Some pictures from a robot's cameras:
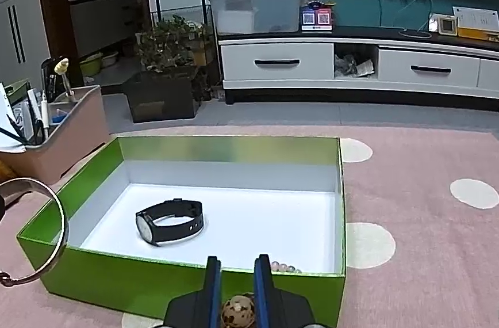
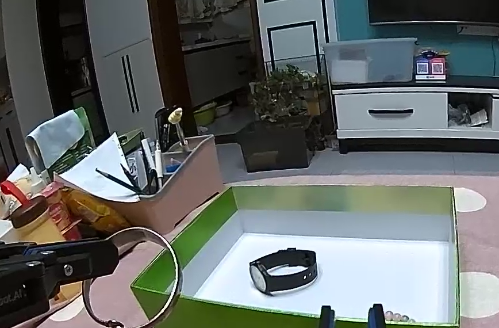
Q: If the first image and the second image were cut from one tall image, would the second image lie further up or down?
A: up
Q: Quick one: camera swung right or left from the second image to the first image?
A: right
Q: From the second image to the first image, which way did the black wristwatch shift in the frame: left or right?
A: left
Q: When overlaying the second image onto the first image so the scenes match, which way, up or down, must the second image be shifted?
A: up
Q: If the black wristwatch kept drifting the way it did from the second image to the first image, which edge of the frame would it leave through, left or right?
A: left
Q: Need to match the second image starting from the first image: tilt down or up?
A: up
